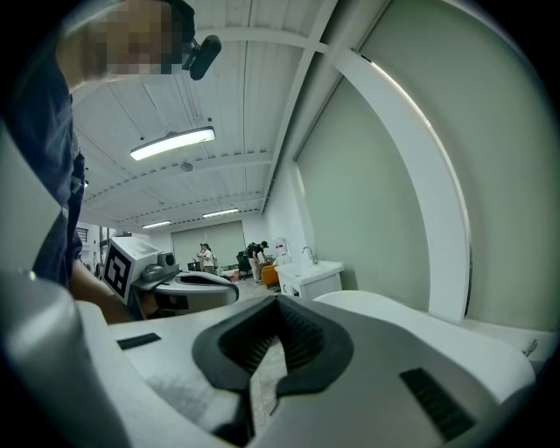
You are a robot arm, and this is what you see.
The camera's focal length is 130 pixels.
| how much farther the point at x=279, y=115 is than the point at x=329, y=281 | 0.36 metres |
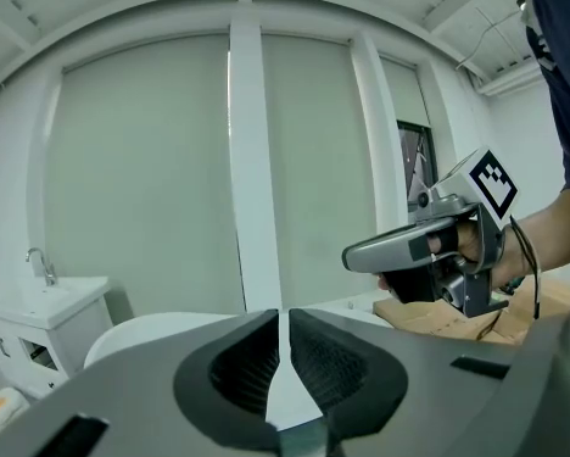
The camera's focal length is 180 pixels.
| how much farther the point at x=232, y=282 is than the point at x=439, y=229 | 0.92 metres |
